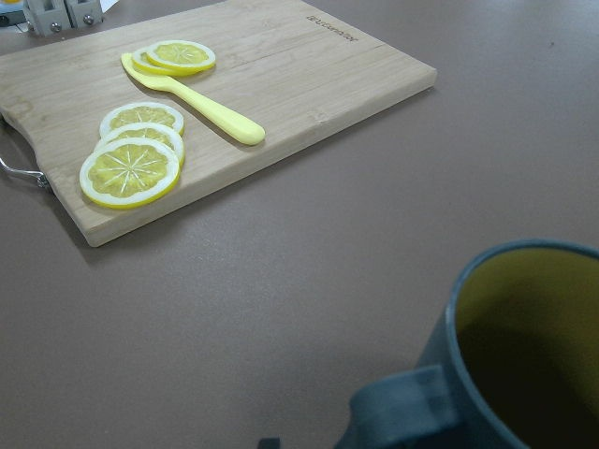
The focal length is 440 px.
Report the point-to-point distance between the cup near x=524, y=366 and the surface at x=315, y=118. 222 millimetres
